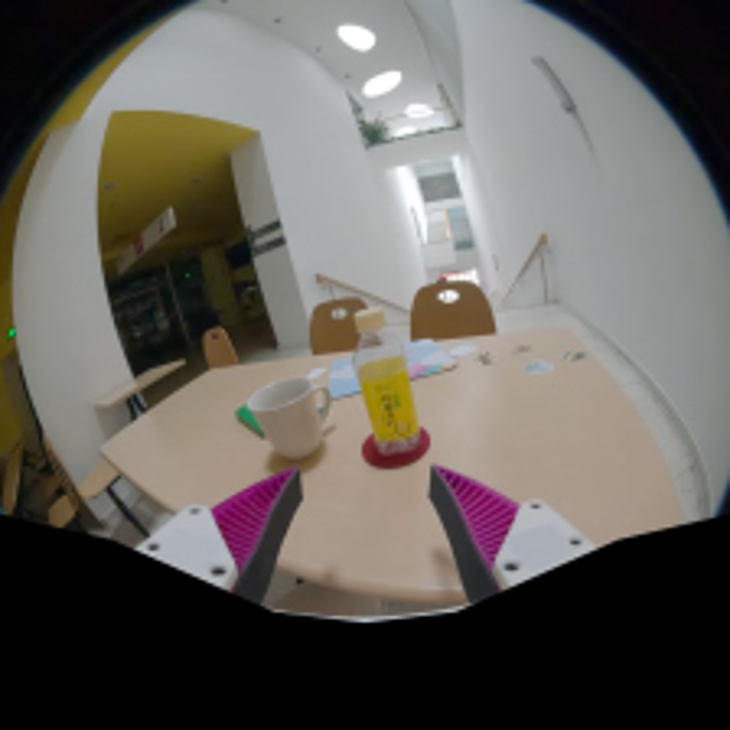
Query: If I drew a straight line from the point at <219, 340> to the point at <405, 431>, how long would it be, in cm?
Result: 202.3 cm.
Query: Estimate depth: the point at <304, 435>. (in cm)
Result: 40.2 cm.
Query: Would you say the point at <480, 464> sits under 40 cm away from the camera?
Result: Yep.
